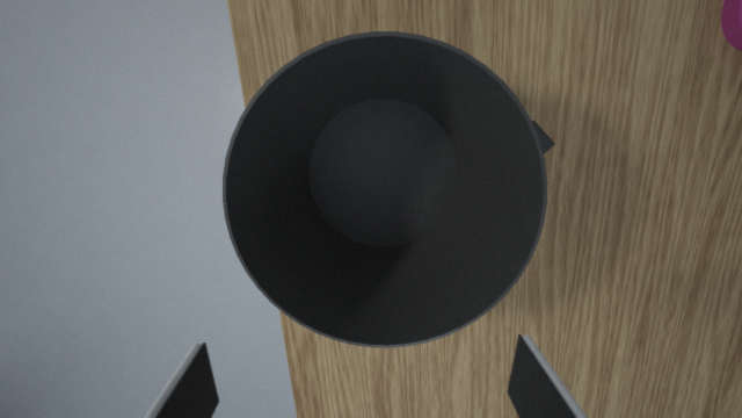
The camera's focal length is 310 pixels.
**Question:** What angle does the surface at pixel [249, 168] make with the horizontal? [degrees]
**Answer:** 87

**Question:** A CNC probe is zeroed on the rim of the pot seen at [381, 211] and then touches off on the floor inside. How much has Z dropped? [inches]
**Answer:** 6.1

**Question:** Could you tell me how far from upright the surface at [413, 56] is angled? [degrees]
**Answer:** 3

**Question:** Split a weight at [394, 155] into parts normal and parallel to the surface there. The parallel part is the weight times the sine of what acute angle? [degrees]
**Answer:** 0

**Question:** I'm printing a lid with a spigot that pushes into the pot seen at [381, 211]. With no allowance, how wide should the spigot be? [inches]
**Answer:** 9.1

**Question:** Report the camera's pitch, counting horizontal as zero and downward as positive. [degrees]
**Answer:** 75

